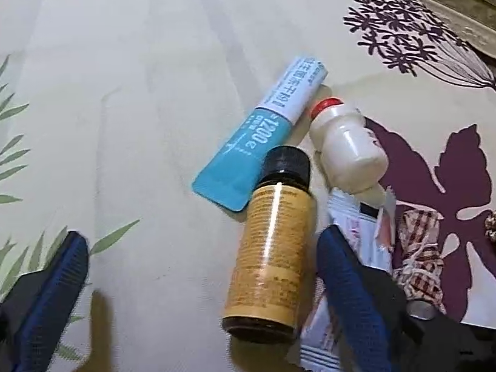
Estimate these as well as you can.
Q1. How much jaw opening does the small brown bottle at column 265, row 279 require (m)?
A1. 0.022 m

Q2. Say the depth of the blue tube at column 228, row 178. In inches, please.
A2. 5.9 in

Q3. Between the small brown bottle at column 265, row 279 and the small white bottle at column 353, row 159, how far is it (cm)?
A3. 6.0 cm

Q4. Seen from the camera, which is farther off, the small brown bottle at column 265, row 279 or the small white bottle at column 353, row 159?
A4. the small white bottle

